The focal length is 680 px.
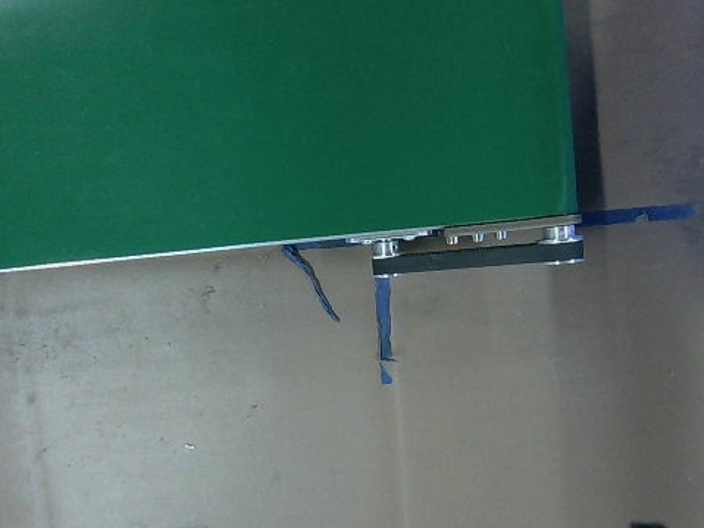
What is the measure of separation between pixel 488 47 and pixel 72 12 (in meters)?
0.230

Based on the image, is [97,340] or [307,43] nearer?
[307,43]

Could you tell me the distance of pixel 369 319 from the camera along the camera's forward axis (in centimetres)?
46.5

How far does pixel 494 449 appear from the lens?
1.542 ft

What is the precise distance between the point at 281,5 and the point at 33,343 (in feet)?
0.906

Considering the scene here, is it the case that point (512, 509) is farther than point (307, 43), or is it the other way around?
point (512, 509)

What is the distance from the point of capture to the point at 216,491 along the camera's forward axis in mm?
471

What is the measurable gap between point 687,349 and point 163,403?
14.28 inches

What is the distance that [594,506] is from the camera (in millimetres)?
472

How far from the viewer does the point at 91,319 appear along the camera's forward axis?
0.464 meters

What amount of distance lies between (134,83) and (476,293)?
250 mm

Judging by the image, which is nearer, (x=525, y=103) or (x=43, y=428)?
(x=525, y=103)

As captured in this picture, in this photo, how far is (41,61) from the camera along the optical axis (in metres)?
0.385

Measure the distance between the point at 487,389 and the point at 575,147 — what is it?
173 mm

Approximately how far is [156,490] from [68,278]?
6.19 inches

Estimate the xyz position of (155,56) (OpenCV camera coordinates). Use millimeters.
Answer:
(-109, -114, 385)

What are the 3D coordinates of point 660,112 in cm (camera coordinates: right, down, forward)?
(20.6, -10.1, 45.6)

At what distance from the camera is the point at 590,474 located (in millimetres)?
471

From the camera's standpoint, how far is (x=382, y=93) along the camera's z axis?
386 mm

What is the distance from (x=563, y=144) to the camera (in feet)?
1.270

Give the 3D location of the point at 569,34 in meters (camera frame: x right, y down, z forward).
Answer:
(0.143, -0.150, 0.453)
